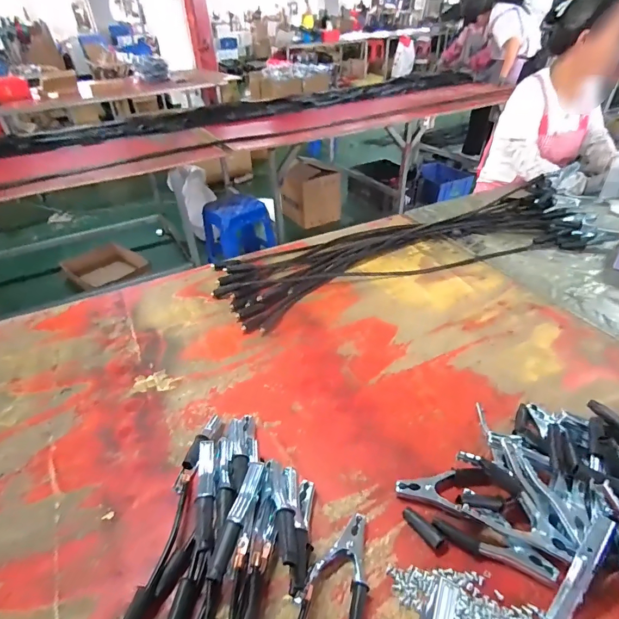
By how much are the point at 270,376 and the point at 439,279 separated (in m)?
0.543

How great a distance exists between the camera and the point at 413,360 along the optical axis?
78.8 cm

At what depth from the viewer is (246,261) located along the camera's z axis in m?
1.132

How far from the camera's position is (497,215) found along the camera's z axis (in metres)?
1.282

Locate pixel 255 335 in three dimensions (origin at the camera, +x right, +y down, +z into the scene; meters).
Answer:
(-0.121, 0.063, 0.878)

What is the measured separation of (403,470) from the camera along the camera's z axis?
1.943ft

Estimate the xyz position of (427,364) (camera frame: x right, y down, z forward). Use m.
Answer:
(0.237, 0.115, 0.778)

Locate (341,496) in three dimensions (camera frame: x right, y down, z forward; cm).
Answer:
(4.9, 28.2, 55.9)

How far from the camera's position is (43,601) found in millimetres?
465

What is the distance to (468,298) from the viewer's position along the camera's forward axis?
961 mm

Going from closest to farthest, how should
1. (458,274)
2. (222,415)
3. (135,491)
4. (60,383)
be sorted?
(135,491) → (222,415) → (60,383) → (458,274)

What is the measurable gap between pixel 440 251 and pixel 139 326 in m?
0.851

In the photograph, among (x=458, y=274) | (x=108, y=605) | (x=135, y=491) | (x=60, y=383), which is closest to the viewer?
(x=108, y=605)

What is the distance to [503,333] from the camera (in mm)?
852

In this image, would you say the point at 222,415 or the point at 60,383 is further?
the point at 60,383

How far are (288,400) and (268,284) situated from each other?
1.292 ft

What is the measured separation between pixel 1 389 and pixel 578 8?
1988mm

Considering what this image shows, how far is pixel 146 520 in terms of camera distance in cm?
53.8

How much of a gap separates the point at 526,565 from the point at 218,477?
16.13 inches

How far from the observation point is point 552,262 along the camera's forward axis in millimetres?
1089

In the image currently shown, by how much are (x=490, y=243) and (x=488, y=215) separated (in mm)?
145

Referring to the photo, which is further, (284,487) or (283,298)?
(283,298)

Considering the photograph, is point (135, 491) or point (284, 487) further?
point (135, 491)
